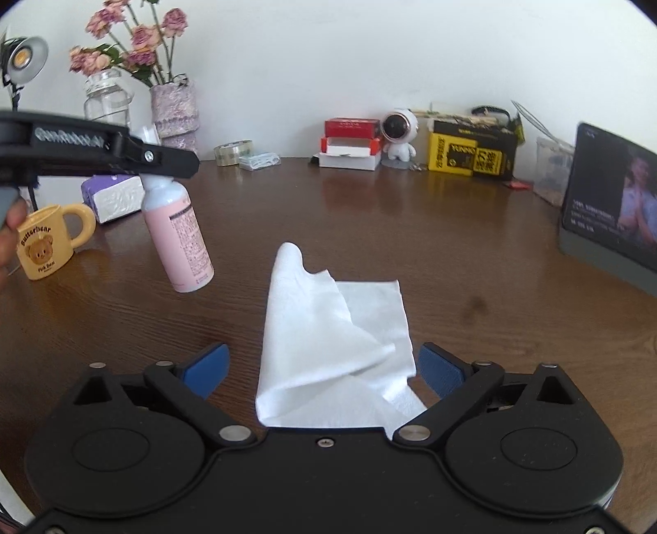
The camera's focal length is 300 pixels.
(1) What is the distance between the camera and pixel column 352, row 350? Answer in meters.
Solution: 0.170m
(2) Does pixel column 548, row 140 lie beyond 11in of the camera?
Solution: yes
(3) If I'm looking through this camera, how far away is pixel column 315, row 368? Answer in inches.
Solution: 6.0in
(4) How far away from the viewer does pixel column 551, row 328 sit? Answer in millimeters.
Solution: 200mm
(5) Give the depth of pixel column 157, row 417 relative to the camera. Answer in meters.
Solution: 0.055m
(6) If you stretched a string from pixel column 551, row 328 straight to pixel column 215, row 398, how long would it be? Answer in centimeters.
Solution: 25.9cm
